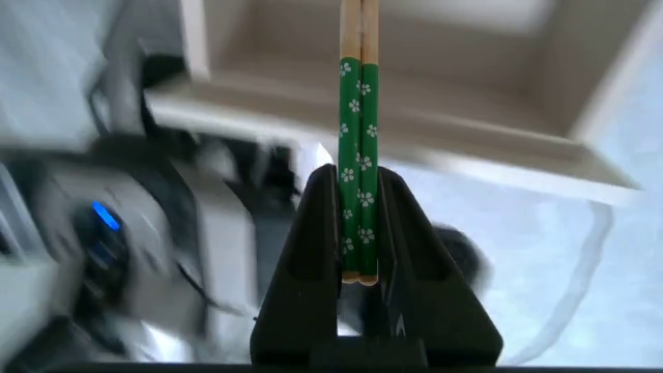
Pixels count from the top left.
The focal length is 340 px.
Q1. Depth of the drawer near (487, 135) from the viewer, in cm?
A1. 28.4 cm

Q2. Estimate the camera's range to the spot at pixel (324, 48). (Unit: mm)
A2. 387 mm

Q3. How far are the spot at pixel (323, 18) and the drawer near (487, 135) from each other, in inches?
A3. 8.5 in

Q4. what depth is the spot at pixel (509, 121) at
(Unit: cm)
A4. 31.2 cm

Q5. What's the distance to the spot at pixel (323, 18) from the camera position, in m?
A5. 0.371 m

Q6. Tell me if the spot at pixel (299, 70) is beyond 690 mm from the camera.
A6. No

